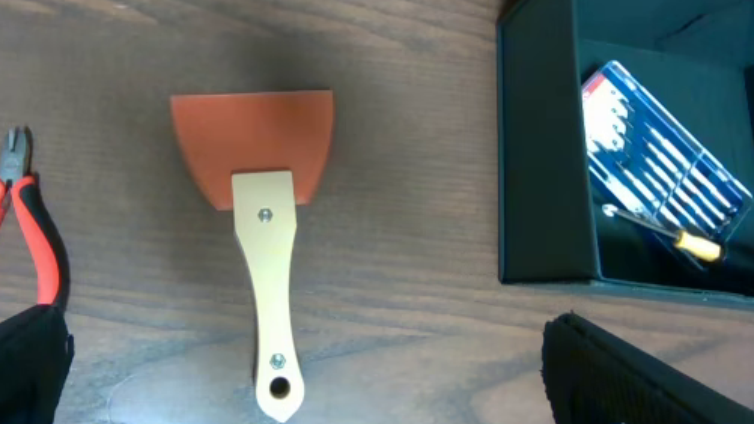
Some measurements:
Q1. In a Ken Burns effect going from the pliers @ column 12, row 179 to the orange-bladed scraper @ column 253, row 136, does the view drift right or left?
A1. right

Q2. Suppose wrapping paper unrolled sideways across the frame reached the pliers @ column 12, row 179 first and the orange-bladed scraper @ column 253, row 136 second. Which edge, right or left, did it start at?
A2. left

